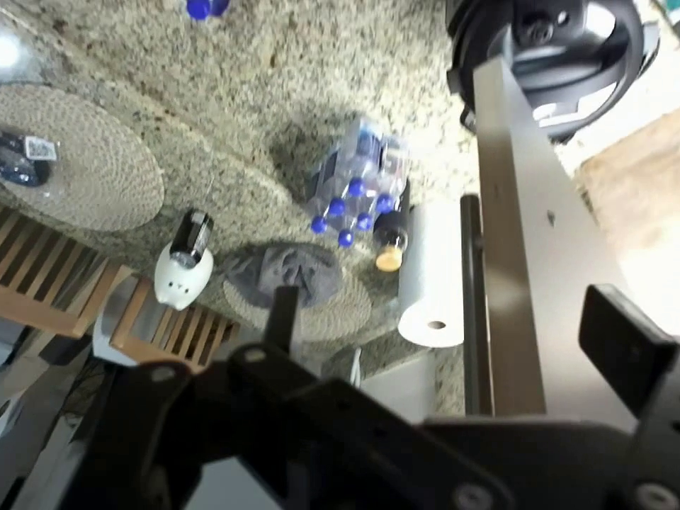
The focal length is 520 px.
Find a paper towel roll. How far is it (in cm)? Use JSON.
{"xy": [431, 296], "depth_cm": 102.9}
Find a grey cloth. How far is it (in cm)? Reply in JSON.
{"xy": [279, 264], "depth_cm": 115.2}
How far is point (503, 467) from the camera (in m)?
0.085
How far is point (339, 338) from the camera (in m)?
1.477
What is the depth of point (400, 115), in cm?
101.0
